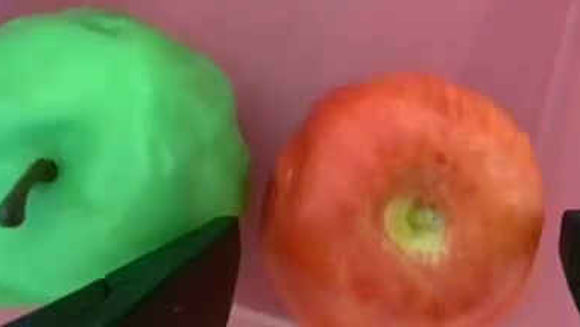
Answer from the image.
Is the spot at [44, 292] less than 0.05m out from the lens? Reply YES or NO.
NO.

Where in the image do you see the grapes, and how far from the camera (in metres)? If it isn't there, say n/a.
n/a

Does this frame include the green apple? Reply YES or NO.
YES.

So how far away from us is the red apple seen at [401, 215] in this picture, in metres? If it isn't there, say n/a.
0.099m.

